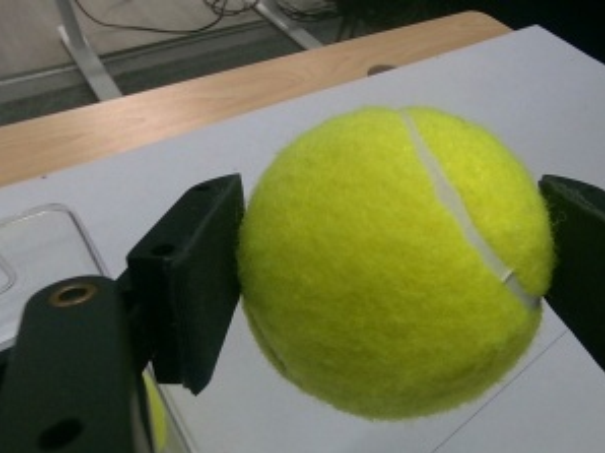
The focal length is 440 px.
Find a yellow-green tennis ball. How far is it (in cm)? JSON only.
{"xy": [394, 198], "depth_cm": 8.0}
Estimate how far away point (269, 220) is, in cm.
9.0
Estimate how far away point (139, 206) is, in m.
0.30
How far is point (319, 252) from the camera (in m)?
0.08
